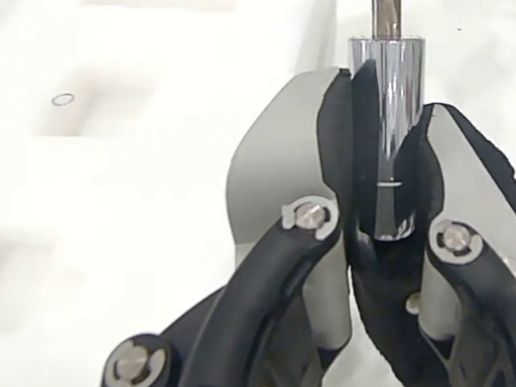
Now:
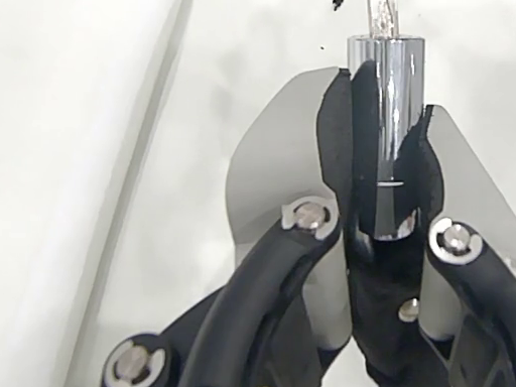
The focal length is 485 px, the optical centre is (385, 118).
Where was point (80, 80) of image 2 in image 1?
[248, 82]
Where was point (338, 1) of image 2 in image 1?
out of view
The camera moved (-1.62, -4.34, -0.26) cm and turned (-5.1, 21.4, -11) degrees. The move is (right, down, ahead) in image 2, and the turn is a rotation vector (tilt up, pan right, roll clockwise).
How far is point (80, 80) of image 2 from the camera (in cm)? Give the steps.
Same point in image 1: (248, 82)
Lens distortion: too large to triangulate
Estimated depth ~ 20.3 cm
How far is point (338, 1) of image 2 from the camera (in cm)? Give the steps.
Same point in image 1: out of view, so can't triangulate
Estimated depth ~ 35.0 cm
